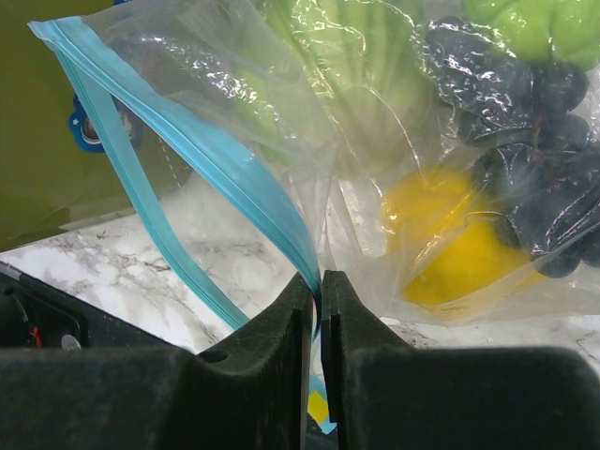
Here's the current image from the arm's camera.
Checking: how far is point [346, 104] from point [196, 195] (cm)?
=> 16.3 cm
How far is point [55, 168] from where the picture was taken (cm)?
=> 20.1 cm
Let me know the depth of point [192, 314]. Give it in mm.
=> 345 mm
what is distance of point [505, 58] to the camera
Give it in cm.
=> 14.0 cm
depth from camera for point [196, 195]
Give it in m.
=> 0.315 m
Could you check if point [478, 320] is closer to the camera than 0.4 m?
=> yes
